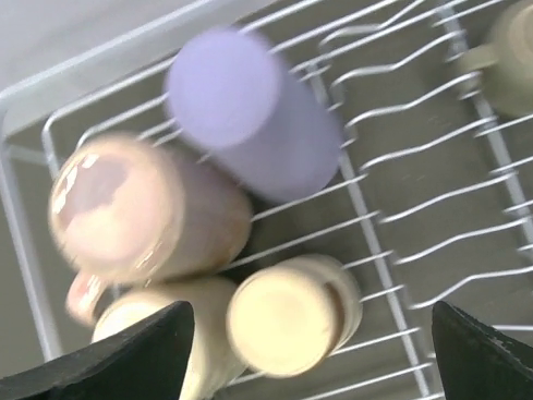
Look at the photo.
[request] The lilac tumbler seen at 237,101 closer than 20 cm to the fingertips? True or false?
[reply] True
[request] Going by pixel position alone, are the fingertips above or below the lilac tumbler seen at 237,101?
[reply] Below
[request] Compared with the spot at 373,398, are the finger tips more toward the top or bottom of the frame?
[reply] Top
